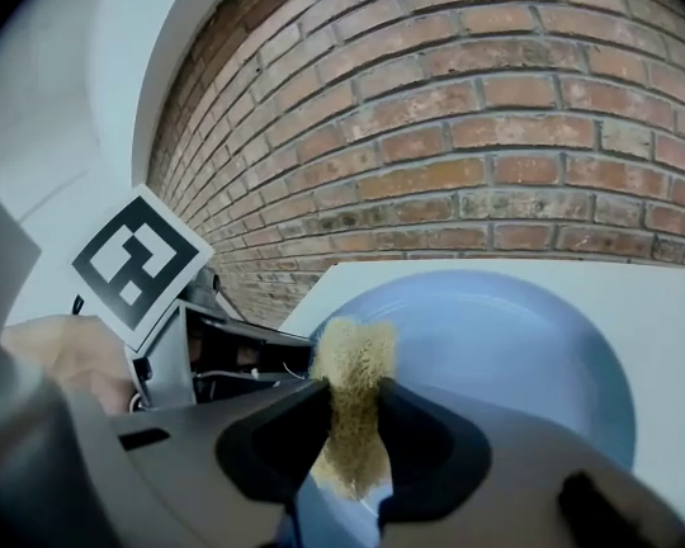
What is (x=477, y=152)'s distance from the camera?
236mm

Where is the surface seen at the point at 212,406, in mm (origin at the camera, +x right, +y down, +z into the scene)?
(-47, 46, 52)

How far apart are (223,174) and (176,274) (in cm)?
67.7

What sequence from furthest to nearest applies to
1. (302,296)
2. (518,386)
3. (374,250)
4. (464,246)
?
(302,296) > (374,250) > (464,246) > (518,386)

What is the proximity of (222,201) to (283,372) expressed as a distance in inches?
30.37

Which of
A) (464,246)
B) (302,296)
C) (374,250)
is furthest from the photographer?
(302,296)

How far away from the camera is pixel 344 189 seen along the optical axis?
0.401 m

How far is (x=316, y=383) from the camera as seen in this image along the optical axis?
0.302 ft

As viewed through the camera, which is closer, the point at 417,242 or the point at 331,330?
the point at 331,330

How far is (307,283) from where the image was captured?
27.56 inches

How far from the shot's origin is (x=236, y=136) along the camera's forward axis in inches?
17.52

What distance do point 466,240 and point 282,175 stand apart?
455 mm

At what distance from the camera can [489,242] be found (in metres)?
0.305

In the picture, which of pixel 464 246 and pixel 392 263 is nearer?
pixel 392 263

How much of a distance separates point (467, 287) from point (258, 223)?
0.651 meters

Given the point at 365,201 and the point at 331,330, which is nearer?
the point at 331,330

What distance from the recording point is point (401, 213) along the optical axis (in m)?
0.369

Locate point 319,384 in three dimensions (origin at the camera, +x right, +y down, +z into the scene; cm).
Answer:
(-1.3, 5.8, 9.1)

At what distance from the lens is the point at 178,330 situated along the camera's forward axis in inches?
2.98

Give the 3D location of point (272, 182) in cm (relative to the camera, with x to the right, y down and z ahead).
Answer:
(-19.3, -25.3, 48.7)

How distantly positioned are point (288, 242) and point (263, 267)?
0.264 m

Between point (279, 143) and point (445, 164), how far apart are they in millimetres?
368

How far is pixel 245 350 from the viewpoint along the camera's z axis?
11.2 centimetres
